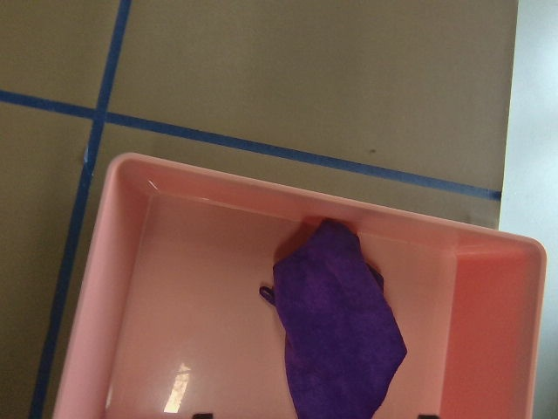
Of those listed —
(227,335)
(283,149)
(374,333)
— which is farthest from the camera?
(283,149)

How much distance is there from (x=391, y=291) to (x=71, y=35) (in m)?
0.384

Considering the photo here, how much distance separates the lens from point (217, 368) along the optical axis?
1.181 feet

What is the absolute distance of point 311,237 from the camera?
35.6 centimetres

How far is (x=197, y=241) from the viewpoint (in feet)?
1.208

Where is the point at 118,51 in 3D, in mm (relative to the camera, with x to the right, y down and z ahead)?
(-151, -146, 377)

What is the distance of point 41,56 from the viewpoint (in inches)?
14.42

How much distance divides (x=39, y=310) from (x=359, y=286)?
27.5 cm

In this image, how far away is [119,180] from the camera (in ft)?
0.906

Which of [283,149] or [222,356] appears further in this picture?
[283,149]

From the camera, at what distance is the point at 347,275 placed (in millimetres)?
344

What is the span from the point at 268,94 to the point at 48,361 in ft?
1.016

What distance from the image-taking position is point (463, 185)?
41.3cm

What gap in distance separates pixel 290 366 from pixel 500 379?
17.0 centimetres

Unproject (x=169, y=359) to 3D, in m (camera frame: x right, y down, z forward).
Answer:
(-0.097, 0.133, 0.355)

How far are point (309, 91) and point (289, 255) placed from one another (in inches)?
6.47

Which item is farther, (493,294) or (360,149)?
(360,149)

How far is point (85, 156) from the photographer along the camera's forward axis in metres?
0.363

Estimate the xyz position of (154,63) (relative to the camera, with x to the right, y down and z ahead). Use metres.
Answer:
(-0.118, -0.137, 0.381)

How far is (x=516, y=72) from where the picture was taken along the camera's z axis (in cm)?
44.1

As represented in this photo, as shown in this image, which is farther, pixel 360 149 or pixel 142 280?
pixel 360 149

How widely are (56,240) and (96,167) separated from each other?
73 millimetres

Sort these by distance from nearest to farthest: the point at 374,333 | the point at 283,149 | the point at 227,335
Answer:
the point at 374,333 → the point at 227,335 → the point at 283,149
